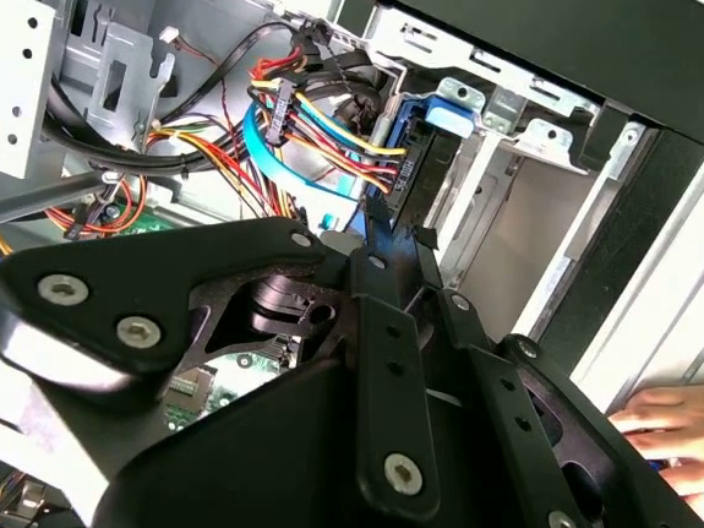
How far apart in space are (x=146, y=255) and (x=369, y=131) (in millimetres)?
238

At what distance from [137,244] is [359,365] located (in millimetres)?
44

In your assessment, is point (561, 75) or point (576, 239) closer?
point (561, 75)

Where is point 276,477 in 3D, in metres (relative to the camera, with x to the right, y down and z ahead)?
(-0.010, 0.028, 0.063)

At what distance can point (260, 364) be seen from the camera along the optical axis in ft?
1.216

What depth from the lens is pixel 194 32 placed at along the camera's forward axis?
31.3 centimetres

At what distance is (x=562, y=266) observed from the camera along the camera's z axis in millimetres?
180

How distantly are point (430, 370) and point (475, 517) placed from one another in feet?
0.147

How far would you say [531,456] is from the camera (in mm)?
76

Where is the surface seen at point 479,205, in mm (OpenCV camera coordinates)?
(90, -42, 342)

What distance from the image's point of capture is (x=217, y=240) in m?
0.096

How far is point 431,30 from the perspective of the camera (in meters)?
0.157

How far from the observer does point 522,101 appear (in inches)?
6.98

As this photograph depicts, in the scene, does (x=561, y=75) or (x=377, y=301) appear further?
(x=561, y=75)

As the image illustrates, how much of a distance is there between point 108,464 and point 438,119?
14.8 centimetres

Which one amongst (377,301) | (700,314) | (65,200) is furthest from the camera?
(700,314)

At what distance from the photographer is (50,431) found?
0.220 ft

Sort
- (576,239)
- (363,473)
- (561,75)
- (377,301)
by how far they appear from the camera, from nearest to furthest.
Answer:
(363,473), (377,301), (561,75), (576,239)

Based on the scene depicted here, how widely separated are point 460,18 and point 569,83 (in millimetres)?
43

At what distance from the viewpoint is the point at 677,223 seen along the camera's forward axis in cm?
34.5

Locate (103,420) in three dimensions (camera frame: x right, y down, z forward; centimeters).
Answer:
(-3.4, 2.2, 6.7)

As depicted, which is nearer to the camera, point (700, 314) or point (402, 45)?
point (402, 45)
